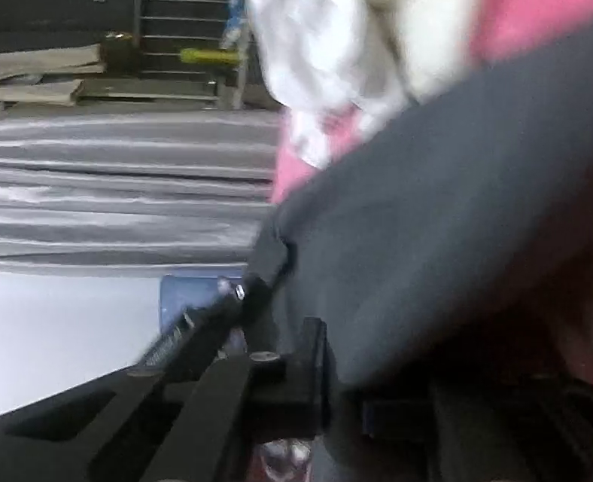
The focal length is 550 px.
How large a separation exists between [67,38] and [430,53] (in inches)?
136.49

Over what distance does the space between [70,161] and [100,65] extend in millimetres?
1354

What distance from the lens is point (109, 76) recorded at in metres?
3.05

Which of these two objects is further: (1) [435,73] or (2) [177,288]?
(2) [177,288]

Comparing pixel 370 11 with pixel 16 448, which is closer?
pixel 16 448

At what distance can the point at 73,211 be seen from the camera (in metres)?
1.77

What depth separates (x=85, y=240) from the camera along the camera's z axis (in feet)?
6.02

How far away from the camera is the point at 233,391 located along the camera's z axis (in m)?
0.08

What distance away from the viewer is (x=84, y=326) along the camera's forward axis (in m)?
1.91

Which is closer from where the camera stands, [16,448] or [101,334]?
[16,448]

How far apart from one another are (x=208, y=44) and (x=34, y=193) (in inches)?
74.43

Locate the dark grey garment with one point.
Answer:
(475, 184)

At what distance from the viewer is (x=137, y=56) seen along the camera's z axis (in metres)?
3.23

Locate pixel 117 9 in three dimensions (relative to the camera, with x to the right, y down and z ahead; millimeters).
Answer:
(-1132, -1408, 3150)

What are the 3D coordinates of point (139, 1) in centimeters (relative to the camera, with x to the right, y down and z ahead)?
(-96.9, -142.3, 309.2)

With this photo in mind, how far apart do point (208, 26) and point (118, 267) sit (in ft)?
6.24

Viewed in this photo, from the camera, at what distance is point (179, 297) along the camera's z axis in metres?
1.84

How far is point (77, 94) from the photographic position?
2.55 metres
